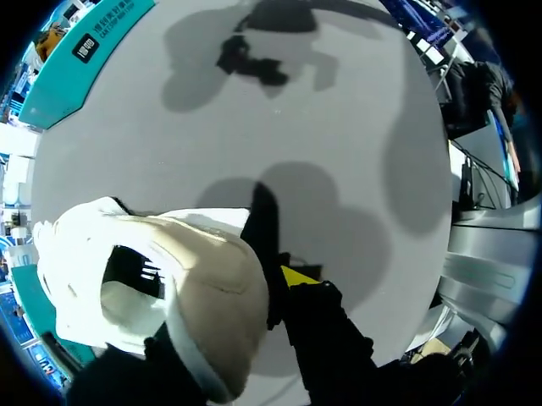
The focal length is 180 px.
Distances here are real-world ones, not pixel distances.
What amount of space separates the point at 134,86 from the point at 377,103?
30.4 cm

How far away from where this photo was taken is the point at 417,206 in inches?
5.67

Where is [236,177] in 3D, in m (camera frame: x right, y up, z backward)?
(-0.024, 0.021, -0.148)

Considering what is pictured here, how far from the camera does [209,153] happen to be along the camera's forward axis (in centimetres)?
14.9

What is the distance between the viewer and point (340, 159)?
0.15 m

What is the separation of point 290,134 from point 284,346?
0.21m

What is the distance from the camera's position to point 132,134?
152mm

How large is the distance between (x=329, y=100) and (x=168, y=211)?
0.613 feet

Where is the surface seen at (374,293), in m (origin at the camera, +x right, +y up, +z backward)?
(0.114, -0.094, -0.143)

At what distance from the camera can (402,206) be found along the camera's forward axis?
0.14 metres

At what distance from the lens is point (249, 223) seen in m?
0.15

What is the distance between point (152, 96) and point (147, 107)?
0.61 inches

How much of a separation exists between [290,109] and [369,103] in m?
0.09

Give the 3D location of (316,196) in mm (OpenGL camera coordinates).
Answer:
(43, 5, -147)

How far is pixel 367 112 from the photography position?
14.7 cm

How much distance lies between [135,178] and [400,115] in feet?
1.00

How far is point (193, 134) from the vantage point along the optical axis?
5.91 inches

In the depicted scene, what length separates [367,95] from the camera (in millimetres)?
148
